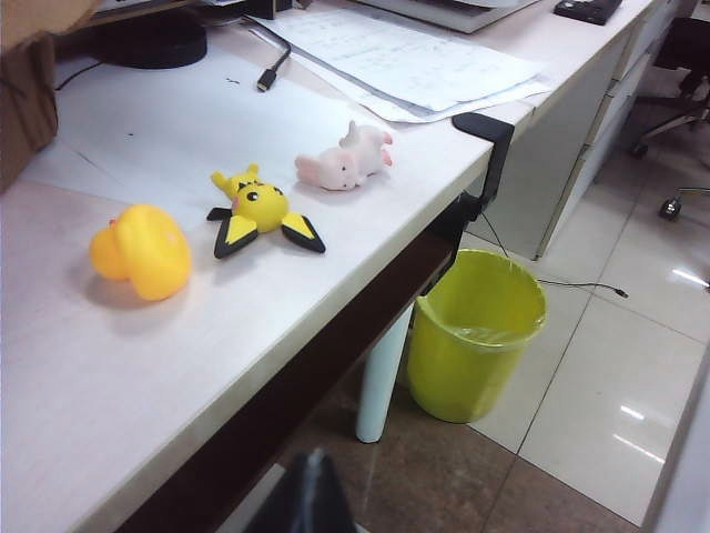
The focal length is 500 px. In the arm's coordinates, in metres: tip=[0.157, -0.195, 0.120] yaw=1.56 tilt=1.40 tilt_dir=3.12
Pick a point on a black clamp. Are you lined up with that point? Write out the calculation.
Black clamp: at (488, 128)
Spot straight below the gripper: below the picture
Offset right in the picture ≈ 0.120 m
Offset up in the picture ≈ 0.377 m
Picture right, in the arm's axes = (cos(yaw), sin(yaw)) = (cos(1.56), sin(1.56)) = (0.011, 1.000)
Picture up, in the arm's axes = (-sin(yaw), cos(yaw)) = (-1.000, 0.011)
Move = offset right · picture right + offset up · picture up = 0.120 · (0.011, 1.000) + 0.377 · (-1.000, 0.011) = (-0.376, 0.124) m
Goal = tip + move = (0.157, -0.195) + (-0.376, 0.124) = (-0.219, -0.071) m
Length of the move = √((-0.376)² + 0.124²) = 0.396 m
Lined up (within 0.02 m)? 0.396 ≥ 0.02, so no
